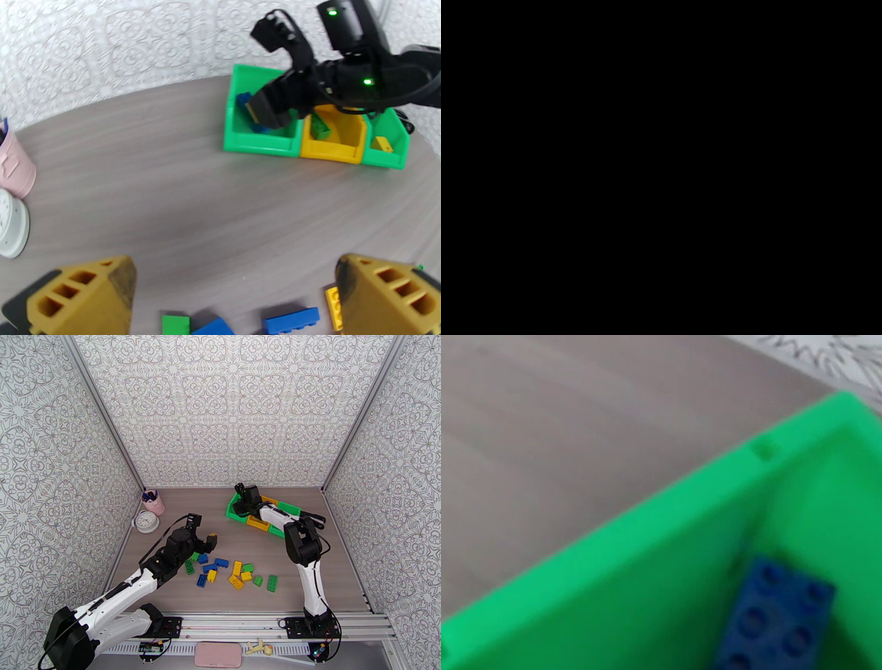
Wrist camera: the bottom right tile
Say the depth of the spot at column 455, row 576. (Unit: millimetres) Roughly 182 millimetres from the viewpoint.
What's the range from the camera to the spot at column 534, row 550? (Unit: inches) Roughly 7.4 inches.
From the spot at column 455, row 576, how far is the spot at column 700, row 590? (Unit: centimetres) Roughly 9.7 centimetres in a straight line.
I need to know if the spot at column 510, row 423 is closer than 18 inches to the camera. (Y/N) Y
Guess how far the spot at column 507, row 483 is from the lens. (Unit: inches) It's about 8.0 inches away.
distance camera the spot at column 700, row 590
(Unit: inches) 6.1 inches or so.
